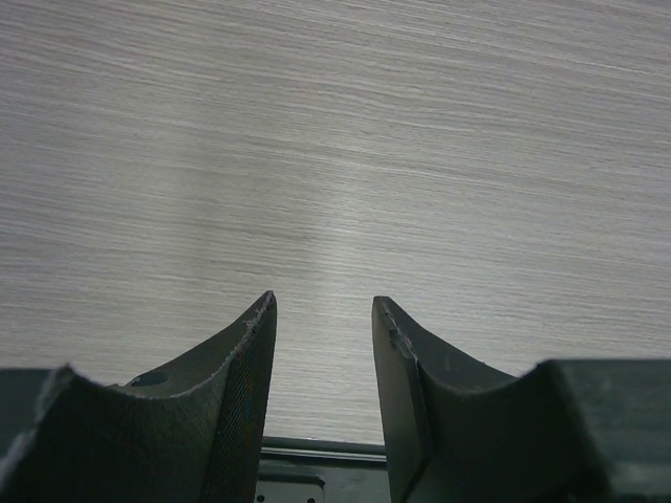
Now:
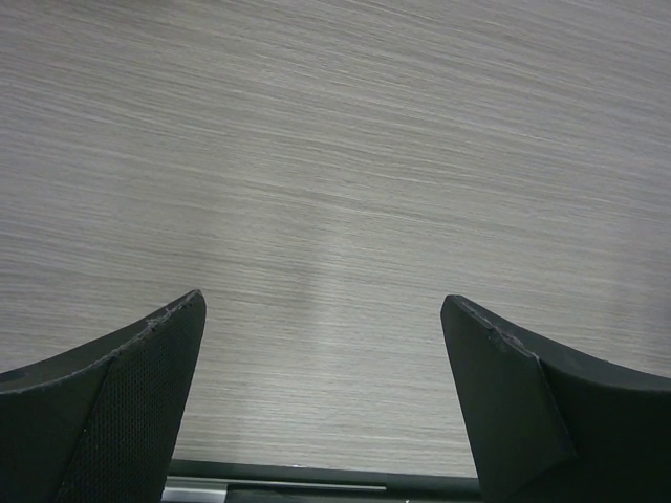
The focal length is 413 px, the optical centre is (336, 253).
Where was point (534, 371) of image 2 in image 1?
on the gripper
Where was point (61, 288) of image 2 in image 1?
[58, 261]
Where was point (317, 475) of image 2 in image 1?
[331, 447]
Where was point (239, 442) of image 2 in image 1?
hidden
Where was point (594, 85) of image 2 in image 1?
out of view
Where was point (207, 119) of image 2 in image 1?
[198, 63]
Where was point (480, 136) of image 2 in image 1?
[533, 68]
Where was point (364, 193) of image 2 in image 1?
[385, 146]
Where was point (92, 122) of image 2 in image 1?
[70, 72]
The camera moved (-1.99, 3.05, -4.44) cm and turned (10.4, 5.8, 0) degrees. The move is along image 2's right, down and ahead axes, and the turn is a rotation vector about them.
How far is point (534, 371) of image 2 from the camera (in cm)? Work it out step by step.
Same point in image 1: it moves with the camera, so can't triangulate
Estimated depth: about 8.5 cm
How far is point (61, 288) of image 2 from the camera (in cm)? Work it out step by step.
Same point in image 1: (58, 261)
Lens distortion: small
Without the rotation = (58, 261) rotated by (-10.4, -5.8, 0) degrees = (-14, 341)
Parallax in x = -14 - 61 = -75 px
Pixels from centre = -14 - 336 = -350 px
Depth = (focal length * move right - pixels from centre * move ahead) / parallax = (413 * (-1.99) - (-350) * (-4.44)) / (-75) = (-821.87 - 1554) / (-75) = -2375.87 / (-75) = 31.7 cm
